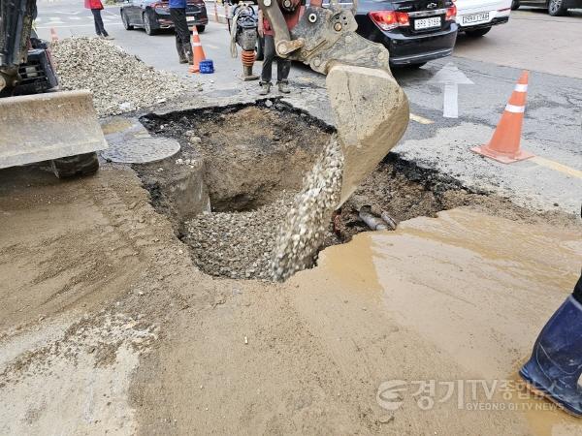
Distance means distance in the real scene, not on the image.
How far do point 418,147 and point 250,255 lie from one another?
220 cm

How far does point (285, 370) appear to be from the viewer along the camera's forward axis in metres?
2.14

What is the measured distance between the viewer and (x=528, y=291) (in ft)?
8.68

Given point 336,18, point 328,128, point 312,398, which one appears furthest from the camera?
point 328,128

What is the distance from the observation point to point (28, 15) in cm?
322

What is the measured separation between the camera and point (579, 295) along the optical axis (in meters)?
1.77

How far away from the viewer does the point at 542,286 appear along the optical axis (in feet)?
8.85

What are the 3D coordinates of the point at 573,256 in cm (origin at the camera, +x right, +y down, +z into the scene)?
(197, 27, 300)

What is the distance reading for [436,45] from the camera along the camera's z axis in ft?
24.2

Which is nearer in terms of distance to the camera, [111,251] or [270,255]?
[111,251]

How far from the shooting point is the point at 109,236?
130 inches

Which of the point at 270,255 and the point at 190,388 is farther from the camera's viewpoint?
the point at 270,255

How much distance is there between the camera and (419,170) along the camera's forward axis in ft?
14.3

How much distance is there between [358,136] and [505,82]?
559 cm

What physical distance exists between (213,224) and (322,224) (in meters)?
1.61

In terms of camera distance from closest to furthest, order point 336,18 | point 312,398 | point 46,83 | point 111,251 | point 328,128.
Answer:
point 312,398, point 336,18, point 111,251, point 46,83, point 328,128

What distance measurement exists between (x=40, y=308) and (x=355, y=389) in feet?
6.37

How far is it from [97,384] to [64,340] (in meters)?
0.43

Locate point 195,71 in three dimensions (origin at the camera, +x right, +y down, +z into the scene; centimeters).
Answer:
(-191, -293, 856)

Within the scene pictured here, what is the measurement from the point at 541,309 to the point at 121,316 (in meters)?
2.46

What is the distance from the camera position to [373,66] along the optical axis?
104 inches

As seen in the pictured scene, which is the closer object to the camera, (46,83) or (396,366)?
(396,366)

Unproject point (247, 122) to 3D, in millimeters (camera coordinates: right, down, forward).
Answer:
(-612, -1354, 6086)
